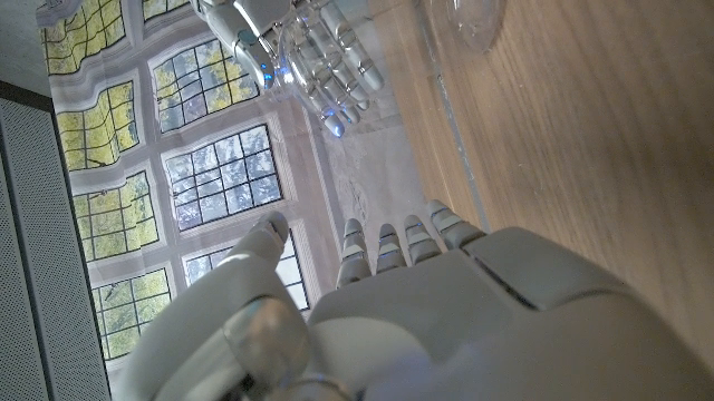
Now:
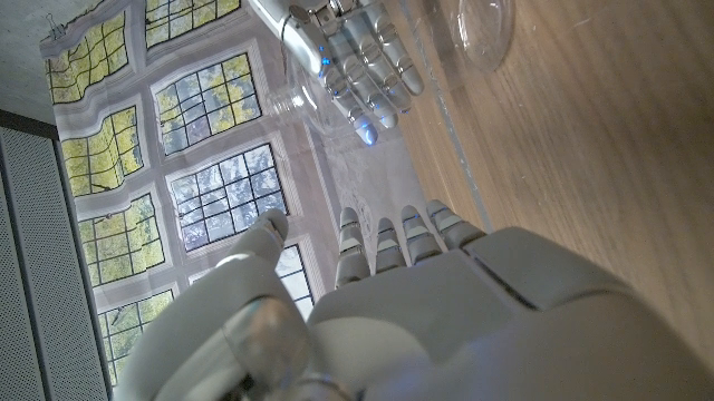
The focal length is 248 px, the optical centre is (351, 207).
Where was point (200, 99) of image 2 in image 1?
[197, 76]
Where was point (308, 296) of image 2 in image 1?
[299, 283]
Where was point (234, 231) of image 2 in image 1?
[228, 212]
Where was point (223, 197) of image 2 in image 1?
[217, 178]
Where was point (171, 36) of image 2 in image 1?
[168, 8]
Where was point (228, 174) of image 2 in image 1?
[223, 154]
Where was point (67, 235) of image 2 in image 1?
[65, 210]
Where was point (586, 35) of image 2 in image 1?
[595, 1]
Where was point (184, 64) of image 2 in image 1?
[182, 38]
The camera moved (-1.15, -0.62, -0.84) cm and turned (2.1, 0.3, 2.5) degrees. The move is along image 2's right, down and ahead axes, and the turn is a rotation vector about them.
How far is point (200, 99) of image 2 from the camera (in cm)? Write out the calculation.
In image 1: (197, 76)
Lens distortion: small, but non-square pixels can throw off triangulation
Depth ≈ 60.9 cm
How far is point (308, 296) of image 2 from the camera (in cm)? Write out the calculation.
In image 1: (299, 283)
Lens distortion: small
Corrected for the turn = (299, 283) rotated by (-2.1, -0.3, -2.5) degrees = (301, 295)
Disparity in x = 301 - 308 = -7 px, too small to triangulate
Depth ≈ 53.8 cm
